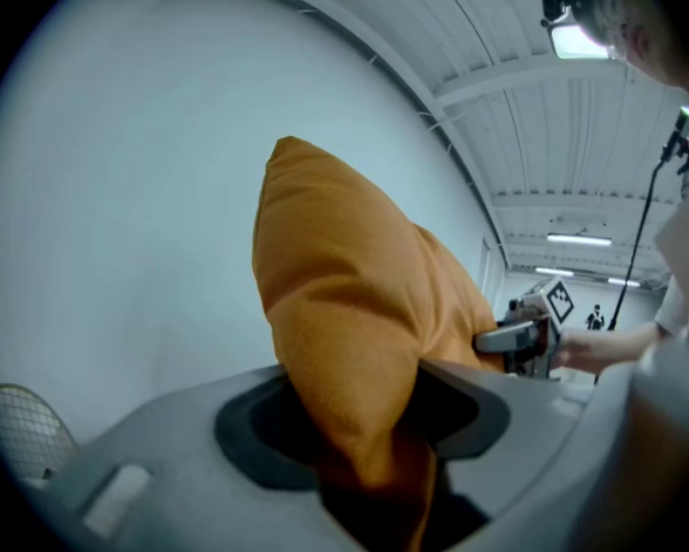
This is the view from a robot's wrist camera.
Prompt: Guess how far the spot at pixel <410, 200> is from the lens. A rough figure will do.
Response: Roughly 1.3 metres.

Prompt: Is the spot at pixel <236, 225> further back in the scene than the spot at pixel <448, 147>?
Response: No.

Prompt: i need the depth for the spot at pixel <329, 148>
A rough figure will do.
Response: Roughly 0.8 metres.

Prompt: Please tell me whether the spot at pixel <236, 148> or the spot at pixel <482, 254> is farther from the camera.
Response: The spot at pixel <482, 254>.

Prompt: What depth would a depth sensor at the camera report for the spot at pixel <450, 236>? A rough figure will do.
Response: Roughly 1.8 metres.

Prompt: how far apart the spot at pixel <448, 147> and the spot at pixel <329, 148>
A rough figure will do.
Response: Roughly 1.5 metres.

